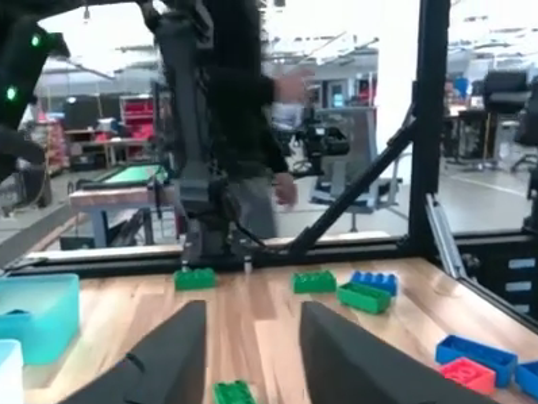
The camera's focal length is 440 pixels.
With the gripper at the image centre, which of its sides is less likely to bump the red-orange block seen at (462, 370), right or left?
Left
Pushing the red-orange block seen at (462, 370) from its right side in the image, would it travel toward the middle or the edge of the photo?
The middle
